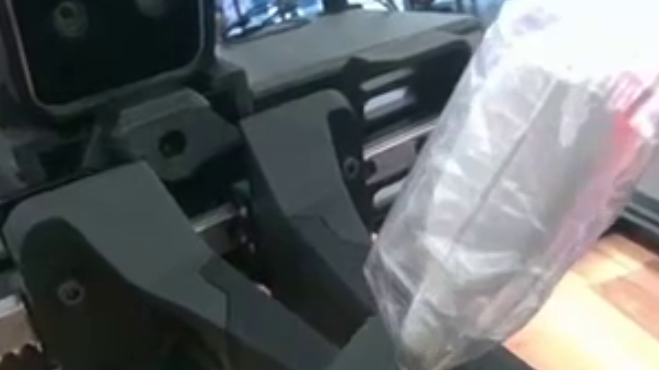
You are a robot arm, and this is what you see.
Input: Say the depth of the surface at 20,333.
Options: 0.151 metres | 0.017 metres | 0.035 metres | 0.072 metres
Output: 0.151 metres
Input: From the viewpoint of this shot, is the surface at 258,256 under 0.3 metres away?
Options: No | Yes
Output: Yes
